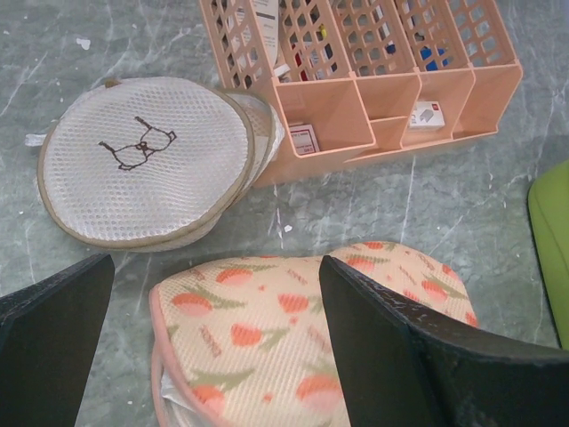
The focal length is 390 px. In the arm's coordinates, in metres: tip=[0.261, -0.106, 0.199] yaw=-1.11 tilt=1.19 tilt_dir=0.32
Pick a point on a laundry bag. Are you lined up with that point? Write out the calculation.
Laundry bag: pixel (244, 368)
Spot straight below the gripper: (152, 289)
Offset right in the image: about 0.055 m
Offset up in the image: about -0.052 m
Image right, in the arm's axes = (cos(yaw), sin(yaw)) = (cos(-1.11), sin(-1.11)) = (0.445, -0.896)
Image up, in the arm's axes = (-sin(yaw), cos(yaw)) = (0.896, 0.445)
Move = offset right * image right + offset up * image up = 0.055 * (0.445, -0.896) + (-0.052) * (0.896, 0.445) = (-0.022, -0.072) m
New position = tip + move = (0.261, -0.106) + (-0.022, -0.072) = (0.239, -0.178) m
Length of the move = sqrt((-0.022)^2 + (-0.072)^2) = 0.075 m
Lined up (within 0.02 m)? 0.075 >= 0.02, so no
